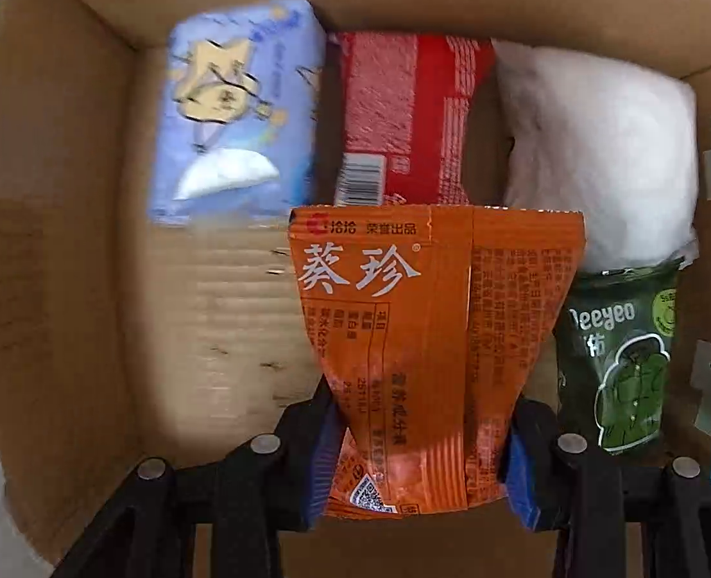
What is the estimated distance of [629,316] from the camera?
14.5 cm

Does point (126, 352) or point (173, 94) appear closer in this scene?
point (173, 94)

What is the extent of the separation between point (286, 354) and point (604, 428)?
0.158 meters

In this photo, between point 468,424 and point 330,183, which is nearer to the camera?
point 468,424

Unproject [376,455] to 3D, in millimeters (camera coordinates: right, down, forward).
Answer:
(4, 42, 93)

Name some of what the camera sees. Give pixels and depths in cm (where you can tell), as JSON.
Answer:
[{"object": "orange snack packet", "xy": [431, 335], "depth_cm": 8.7}, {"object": "red pack", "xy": [412, 117]}, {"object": "light blue tissue pack", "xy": [239, 111]}, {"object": "dark green pouch", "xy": [624, 349]}, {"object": "white soft bag", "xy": [598, 149], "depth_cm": 13.3}, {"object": "open cardboard box", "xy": [59, 227]}]

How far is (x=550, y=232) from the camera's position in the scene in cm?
8.2

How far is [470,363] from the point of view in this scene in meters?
0.086

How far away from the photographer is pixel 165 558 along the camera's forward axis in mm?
51

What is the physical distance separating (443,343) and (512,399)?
21 mm

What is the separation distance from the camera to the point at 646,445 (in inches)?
6.29

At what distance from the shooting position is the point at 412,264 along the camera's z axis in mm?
88

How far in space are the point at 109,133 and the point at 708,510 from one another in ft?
0.849

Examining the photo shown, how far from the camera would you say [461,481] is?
0.089m

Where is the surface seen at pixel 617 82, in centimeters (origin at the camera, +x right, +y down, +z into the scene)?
(11.1, -9.0, 12.7)

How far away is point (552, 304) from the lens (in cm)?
8.2

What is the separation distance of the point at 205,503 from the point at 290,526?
1.8cm

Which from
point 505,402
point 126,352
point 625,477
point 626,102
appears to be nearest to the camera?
point 625,477
